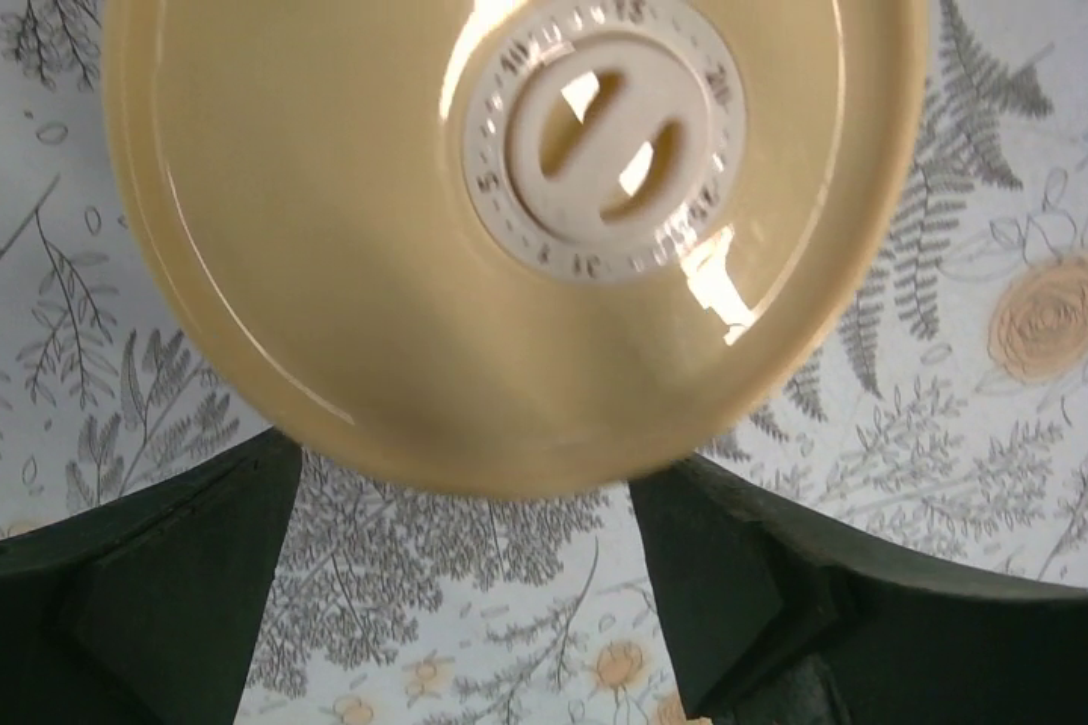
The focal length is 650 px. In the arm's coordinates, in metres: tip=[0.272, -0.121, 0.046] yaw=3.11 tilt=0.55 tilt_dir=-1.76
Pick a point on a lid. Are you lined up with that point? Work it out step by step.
Lid: at (508, 215)
Spot straight below the gripper: (450, 394)
Gap right in the image ≈ 0.003 m
Gap up in the image ≈ 0.056 m
Image right, in the arm's axes = (cos(yaw), sin(yaw)) = (cos(3.11), sin(3.11)) = (-1.000, 0.032)
Image up, in the arm's axes = (-sin(yaw), cos(yaw)) = (-0.032, -1.000)
Move = gap right × image right + gap up × image up = 0.003 × (-1.000, 0.032) + 0.056 × (-0.032, -1.000) = (-0.005, -0.056) m
Target = tip + move = (0.272, -0.121) + (-0.005, -0.056) = (0.267, -0.177) m
Length of the move = √((-0.005)² + (-0.056)²) = 0.056 m
Lined up (within 0.02 m)? 0.056 ≥ 0.02, so no
